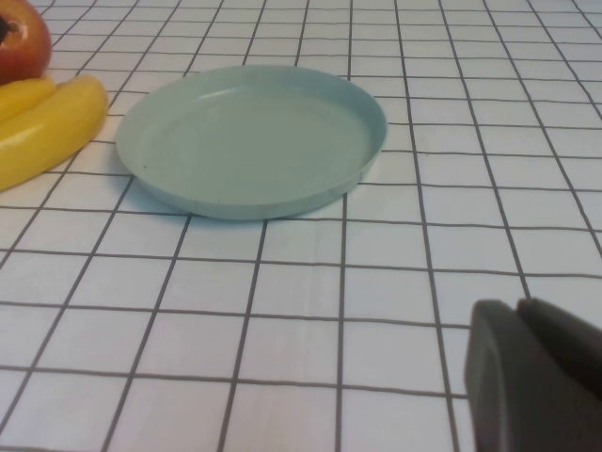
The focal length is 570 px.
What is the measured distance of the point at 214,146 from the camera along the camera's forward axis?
0.42 metres

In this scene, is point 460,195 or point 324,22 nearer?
point 460,195

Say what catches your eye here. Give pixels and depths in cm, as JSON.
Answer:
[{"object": "pale blue-green plate", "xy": [361, 142], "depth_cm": 41.8}]

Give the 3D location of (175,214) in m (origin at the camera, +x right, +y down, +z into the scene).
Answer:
(-0.079, -0.015, 0.367)

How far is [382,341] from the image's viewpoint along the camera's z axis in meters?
0.29

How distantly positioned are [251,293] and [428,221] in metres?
0.12

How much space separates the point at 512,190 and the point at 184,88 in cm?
26.3

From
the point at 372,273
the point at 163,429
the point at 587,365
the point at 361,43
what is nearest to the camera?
the point at 587,365

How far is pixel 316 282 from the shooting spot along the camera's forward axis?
320 millimetres

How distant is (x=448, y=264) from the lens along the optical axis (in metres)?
0.33

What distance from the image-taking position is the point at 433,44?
556mm

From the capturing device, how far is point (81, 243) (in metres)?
0.35

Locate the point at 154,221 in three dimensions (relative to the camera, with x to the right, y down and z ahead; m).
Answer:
(-0.091, -0.010, 0.362)

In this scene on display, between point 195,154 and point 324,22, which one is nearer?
point 195,154

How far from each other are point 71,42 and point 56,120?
0.22 m

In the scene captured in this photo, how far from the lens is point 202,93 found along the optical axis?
0.47 meters

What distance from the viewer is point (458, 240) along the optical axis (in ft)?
1.13

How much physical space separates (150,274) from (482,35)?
0.42 m
